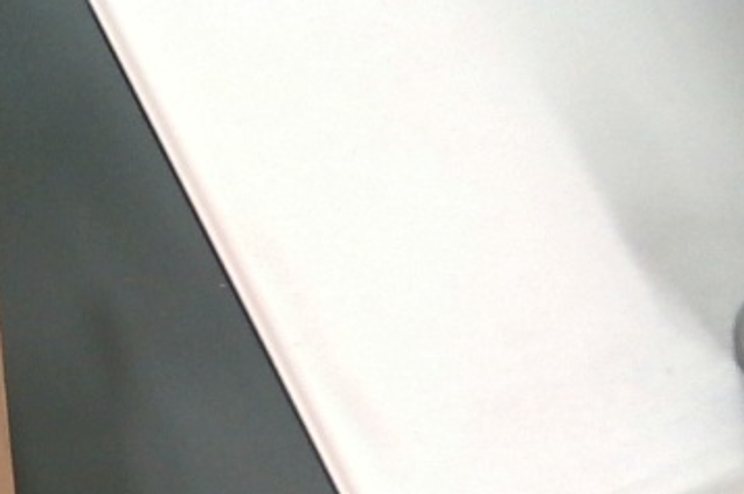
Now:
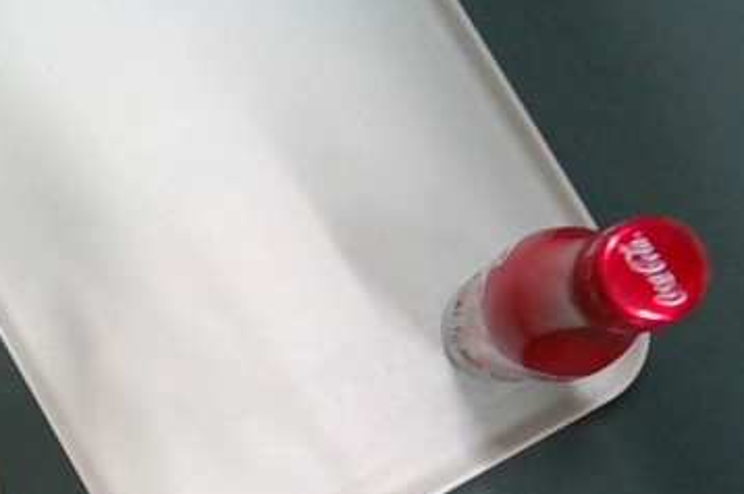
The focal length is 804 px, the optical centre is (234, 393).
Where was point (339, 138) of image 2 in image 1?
[635, 113]
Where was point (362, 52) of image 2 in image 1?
[671, 17]
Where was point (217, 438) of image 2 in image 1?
[472, 434]
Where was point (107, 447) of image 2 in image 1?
[351, 436]
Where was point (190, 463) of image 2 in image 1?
[440, 459]
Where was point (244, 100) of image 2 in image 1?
[529, 67]
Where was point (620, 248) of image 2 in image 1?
out of view
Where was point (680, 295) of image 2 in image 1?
out of view
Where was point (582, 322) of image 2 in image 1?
out of view
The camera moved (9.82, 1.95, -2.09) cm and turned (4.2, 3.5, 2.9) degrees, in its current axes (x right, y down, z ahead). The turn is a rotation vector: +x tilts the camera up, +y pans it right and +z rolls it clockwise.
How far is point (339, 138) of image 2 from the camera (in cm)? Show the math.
Match in image 1: (635, 113)
Lens distortion: small
With the camera's turn undone = (635, 113) rotated by (-4.2, -3.5, -2.9) degrees = (555, 167)
Parallax in x = 555 - 339 = 216 px
Pixels from centre = 555 - 234 = 321 px
Depth = (focal length × move right - pixels from centre × move ahead) / parallax = (804 × 9.82 - 321 × (-2.09)) / 216 = (7895.28 - (-670.89)) / 216 = 8566.17 / 216 = 39.7 cm
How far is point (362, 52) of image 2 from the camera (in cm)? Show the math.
Match in image 1: (671, 17)
Lens distortion: small
With the camera's turn undone = (671, 17) rotated by (-4.2, -3.5, -2.9) degrees = (580, 77)
Parallax in x = 580 - 362 = 218 px
Pixels from centre = 580 - 234 = 346 px
Depth = (focal length × move right - pixels from centre × move ahead) / parallax = (804 × 9.82 - 346 × (-2.09)) / 218 = (7895.28 - (-723.14)) / 218 = 8618.42 / 218 = 39.5 cm
